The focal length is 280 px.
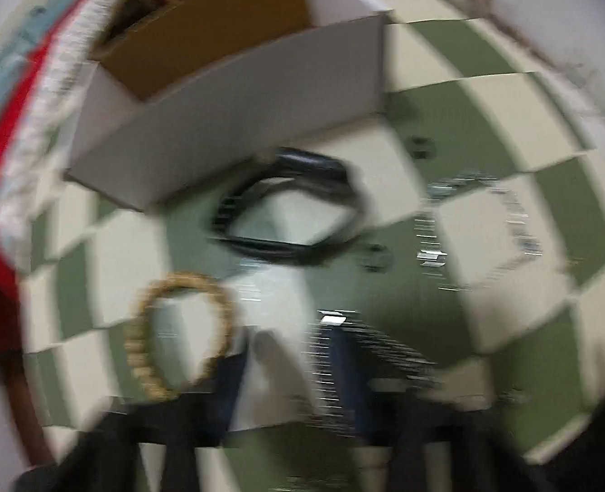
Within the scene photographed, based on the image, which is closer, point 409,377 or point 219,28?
point 409,377

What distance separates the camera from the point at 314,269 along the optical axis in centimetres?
13.3

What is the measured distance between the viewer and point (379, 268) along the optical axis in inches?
5.02

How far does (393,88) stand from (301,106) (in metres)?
0.069

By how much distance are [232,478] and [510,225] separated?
20.7cm

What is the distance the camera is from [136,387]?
0.449ft

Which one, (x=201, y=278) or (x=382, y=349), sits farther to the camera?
(x=201, y=278)

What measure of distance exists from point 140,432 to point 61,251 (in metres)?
0.215

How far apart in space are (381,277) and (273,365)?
0.067m

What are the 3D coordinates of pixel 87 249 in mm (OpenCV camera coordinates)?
(-169, 1, 172)

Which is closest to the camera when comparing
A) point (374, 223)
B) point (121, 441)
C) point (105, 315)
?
point (121, 441)

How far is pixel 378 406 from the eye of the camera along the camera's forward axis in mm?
71

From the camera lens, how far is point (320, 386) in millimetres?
119

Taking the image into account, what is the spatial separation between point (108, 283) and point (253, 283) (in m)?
0.114

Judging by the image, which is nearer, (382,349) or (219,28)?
(382,349)

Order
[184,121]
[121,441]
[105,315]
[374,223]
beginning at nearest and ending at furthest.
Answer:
[121,441] → [184,121] → [374,223] → [105,315]

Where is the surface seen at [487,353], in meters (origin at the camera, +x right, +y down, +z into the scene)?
(0.091, 0.051, 0.106)

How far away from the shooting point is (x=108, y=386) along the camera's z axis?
14.1cm

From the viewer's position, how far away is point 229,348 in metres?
0.130

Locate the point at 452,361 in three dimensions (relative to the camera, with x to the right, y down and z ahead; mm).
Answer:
(72, 54, 110)

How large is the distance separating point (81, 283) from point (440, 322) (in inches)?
9.59

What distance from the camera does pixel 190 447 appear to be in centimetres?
5.3

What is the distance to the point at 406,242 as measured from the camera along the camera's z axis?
0.419ft
